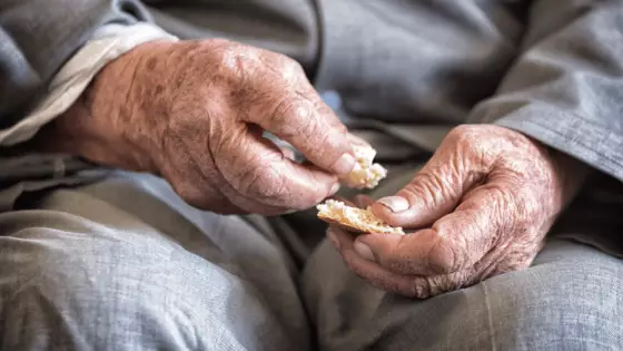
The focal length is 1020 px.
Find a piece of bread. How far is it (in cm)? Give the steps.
Location: (354, 218)
Opposite edges: (316, 207), (404, 233)
Size in the image = sqrt((404 - 316)**2 + (233 - 207)**2) = 92 px
Real size ~ 4.2 cm
Depth = focal length * real size / size in the image = 1020 * 4.2 / 92 = 46.6 cm
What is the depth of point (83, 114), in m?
0.52
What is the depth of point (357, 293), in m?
0.51
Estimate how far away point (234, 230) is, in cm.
54.6
